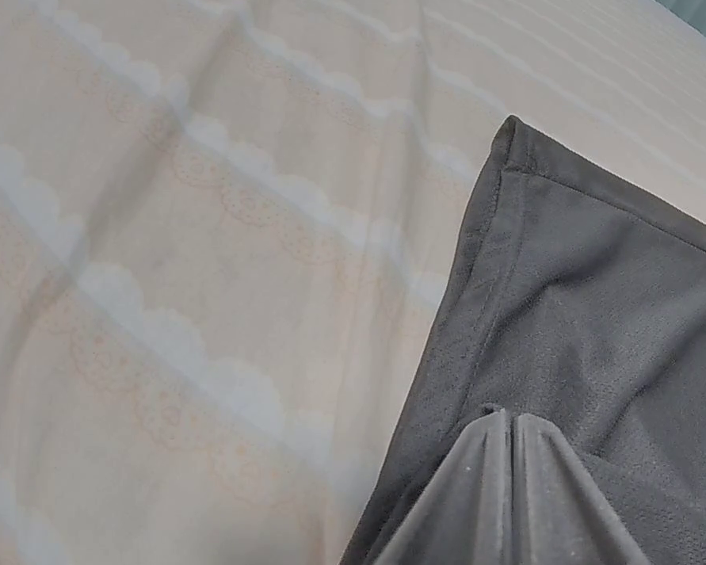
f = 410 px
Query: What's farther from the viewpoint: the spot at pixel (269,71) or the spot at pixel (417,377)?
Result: the spot at pixel (269,71)
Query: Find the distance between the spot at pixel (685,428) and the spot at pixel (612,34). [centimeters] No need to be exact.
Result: roughly 52 cm
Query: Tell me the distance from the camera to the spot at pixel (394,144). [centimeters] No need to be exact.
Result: roughly 20 cm
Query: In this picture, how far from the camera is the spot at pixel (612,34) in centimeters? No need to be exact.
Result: roughly 40 cm
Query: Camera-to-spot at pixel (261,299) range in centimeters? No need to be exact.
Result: roughly 15 cm
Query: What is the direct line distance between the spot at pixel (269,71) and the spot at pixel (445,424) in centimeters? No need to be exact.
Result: roughly 19 cm
